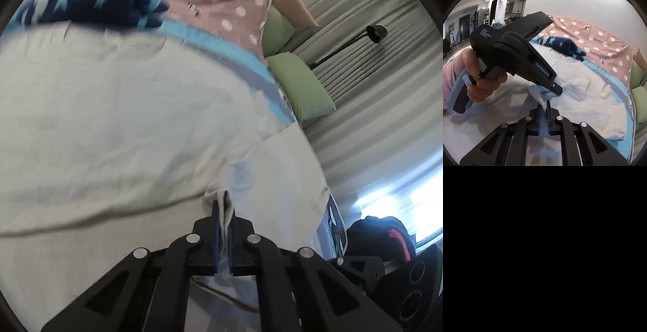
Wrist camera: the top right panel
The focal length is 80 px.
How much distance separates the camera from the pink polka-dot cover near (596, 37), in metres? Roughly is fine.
Maybe 0.72 m.

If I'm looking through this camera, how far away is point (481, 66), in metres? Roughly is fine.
Roughly 0.08 m from the viewpoint.

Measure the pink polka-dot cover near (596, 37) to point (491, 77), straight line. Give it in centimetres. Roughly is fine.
It's about 114 cm.

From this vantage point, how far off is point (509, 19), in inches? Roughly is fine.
I'd estimate 36 in.

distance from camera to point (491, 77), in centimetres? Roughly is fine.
That's 9 cm.

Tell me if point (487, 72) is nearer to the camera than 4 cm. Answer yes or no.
no

